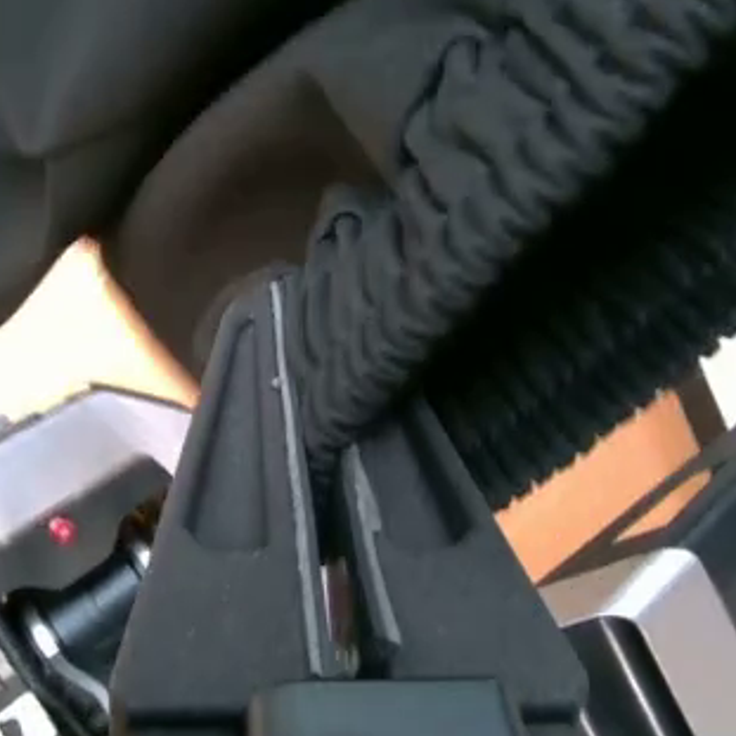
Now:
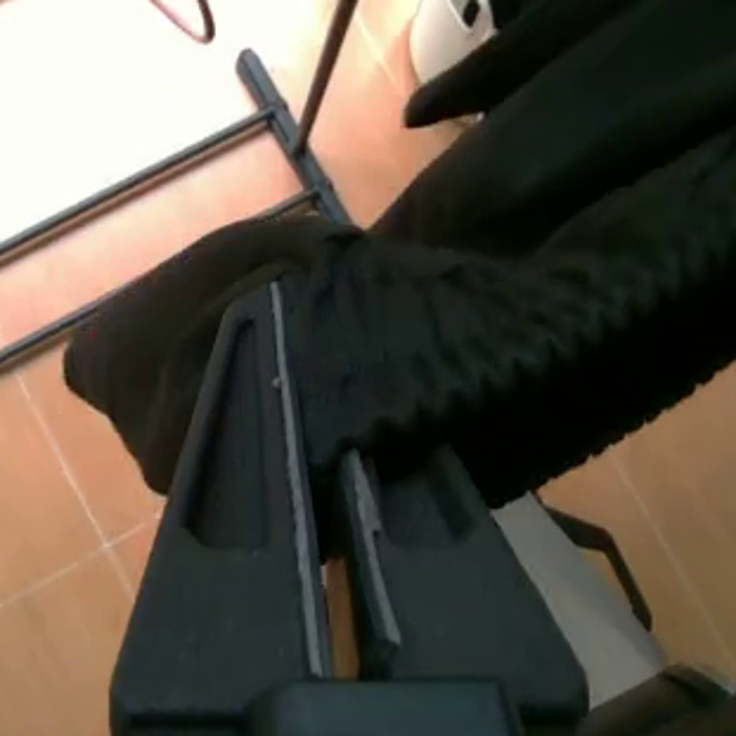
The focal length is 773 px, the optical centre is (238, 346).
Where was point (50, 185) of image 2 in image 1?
out of view
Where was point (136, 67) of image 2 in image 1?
out of view
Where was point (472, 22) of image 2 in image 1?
out of view
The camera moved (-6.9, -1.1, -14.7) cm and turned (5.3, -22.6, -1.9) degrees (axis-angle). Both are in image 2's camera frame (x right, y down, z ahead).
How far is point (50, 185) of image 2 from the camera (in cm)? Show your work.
Match in image 1: out of view, so can't triangulate
Estimated depth ≈ 129.9 cm
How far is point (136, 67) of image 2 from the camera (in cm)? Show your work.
Match in image 1: out of view, so can't triangulate
Estimated depth ≈ 133.2 cm
